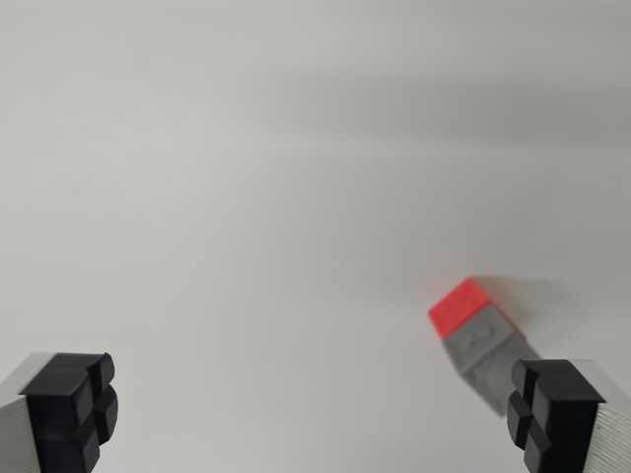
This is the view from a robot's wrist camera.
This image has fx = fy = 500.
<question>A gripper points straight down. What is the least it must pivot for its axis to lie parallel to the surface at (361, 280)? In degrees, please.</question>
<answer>90</answer>
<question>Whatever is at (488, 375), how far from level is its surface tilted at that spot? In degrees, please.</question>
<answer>5</answer>
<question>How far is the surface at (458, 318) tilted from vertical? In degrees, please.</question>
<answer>2</answer>
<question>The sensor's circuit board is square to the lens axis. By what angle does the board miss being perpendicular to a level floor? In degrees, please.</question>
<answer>76</answer>
